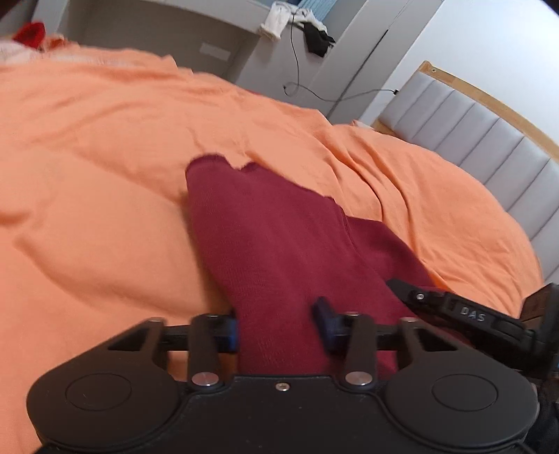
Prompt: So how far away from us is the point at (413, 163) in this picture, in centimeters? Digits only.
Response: 54.3

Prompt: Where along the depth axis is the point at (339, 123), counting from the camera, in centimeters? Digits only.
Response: 188.7

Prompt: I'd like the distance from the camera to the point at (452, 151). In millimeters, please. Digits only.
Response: 1012

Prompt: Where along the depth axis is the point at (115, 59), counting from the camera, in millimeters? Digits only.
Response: 601

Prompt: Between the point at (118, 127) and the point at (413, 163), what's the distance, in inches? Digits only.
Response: 22.9

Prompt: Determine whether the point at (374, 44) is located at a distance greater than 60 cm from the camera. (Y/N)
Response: Y.

